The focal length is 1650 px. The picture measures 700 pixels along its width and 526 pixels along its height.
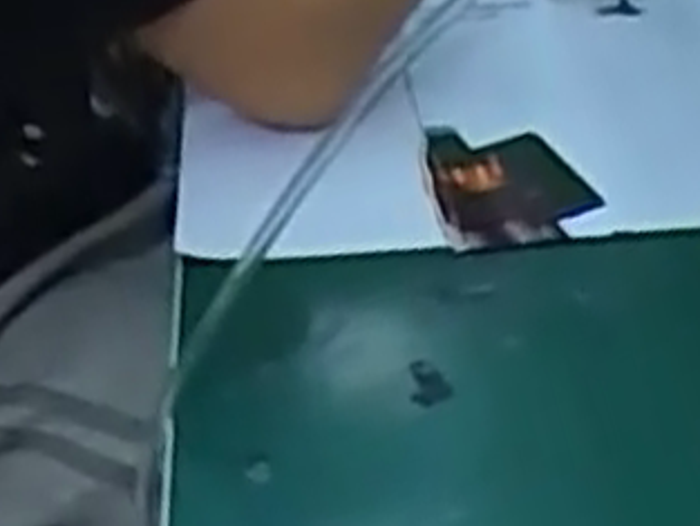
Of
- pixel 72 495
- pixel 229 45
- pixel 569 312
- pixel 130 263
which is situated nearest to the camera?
pixel 569 312

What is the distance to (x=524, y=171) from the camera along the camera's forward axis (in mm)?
690

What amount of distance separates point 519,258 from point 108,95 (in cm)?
31.2

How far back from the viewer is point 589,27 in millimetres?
831

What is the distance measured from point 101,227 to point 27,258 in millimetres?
50

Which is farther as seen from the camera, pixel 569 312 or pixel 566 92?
pixel 566 92

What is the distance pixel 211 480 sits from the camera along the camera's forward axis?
1.793ft

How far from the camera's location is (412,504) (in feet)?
1.752

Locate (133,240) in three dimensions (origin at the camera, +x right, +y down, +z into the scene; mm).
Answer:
(-117, -12, 906)

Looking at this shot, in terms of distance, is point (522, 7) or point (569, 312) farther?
point (522, 7)

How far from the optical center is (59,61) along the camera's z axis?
2.743 ft

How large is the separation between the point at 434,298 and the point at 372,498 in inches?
4.63

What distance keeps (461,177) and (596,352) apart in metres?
0.141

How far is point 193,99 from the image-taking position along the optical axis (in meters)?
0.755

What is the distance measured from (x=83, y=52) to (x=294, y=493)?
14.33 inches

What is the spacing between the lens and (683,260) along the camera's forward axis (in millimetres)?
633

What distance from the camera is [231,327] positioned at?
0.610 meters

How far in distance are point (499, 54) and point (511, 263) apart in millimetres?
174

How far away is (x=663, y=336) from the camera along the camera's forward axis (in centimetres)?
58.9

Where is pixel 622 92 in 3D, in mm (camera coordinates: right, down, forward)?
(140, -87, 836)

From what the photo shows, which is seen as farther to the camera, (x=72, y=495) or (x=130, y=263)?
(x=130, y=263)

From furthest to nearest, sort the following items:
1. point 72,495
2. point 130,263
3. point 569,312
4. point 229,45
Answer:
point 130,263 → point 72,495 → point 229,45 → point 569,312

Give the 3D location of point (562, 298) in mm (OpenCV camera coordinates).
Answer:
(80, 13, 616)
